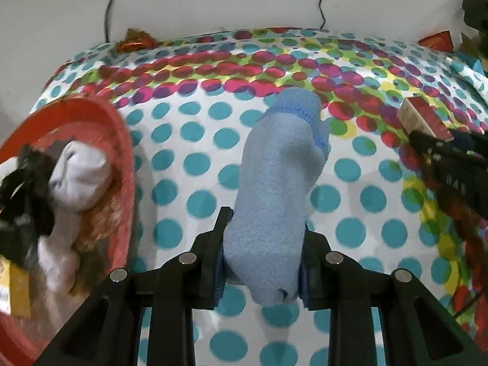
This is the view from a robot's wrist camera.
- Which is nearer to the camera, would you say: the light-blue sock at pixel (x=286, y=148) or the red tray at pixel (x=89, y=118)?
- The light-blue sock.
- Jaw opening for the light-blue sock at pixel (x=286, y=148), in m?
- 0.026 m.
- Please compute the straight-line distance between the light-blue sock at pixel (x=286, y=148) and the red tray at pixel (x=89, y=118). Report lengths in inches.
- 10.2 in.
